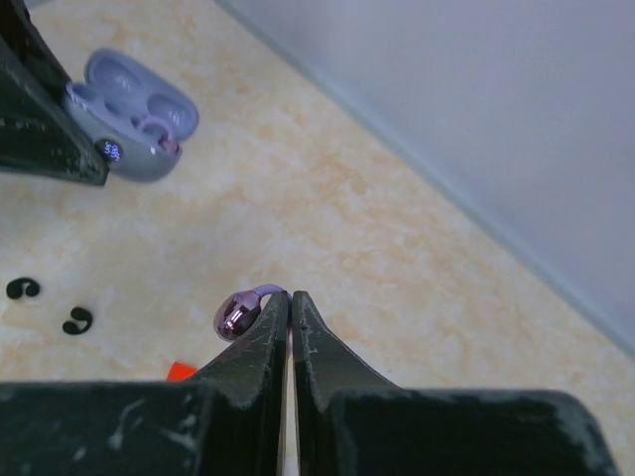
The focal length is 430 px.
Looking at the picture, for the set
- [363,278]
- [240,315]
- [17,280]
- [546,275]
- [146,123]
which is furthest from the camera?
[546,275]

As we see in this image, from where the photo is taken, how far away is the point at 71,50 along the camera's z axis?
530 millimetres

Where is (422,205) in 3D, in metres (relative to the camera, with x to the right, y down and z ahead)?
(0.140, -0.043, 0.581)

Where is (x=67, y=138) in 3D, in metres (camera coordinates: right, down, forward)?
(-0.120, -0.048, 0.201)

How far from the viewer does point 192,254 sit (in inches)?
18.24

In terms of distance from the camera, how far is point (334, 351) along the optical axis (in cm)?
9.2

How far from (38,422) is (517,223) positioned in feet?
2.08

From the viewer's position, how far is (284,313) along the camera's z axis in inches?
4.69

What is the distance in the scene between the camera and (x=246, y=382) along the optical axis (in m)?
0.07

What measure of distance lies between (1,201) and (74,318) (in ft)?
0.51

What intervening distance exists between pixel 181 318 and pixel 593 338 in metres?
0.52

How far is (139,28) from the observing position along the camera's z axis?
0.57 m

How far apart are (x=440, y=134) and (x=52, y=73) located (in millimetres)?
474

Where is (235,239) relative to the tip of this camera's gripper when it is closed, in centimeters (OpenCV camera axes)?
(-8.4, -2.0, 33.6)

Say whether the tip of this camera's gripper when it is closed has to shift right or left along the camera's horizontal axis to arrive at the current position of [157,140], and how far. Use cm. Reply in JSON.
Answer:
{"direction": "left", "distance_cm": 7.4}

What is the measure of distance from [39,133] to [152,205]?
283 millimetres

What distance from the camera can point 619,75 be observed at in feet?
1.36

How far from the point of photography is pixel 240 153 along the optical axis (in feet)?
1.75

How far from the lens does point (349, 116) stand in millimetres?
612

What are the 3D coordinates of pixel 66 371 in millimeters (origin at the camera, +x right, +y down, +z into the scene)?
(-230, 123, 383)

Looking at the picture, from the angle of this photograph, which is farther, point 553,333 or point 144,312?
point 553,333

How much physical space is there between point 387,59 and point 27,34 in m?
0.44

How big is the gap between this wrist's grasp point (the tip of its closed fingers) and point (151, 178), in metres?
0.13

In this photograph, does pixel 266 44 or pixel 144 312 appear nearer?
pixel 144 312

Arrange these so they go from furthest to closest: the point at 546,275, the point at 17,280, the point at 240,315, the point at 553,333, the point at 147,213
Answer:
the point at 546,275
the point at 553,333
the point at 147,213
the point at 17,280
the point at 240,315

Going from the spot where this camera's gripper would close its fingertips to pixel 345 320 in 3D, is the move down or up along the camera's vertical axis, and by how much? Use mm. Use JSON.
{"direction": "down", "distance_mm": 71}
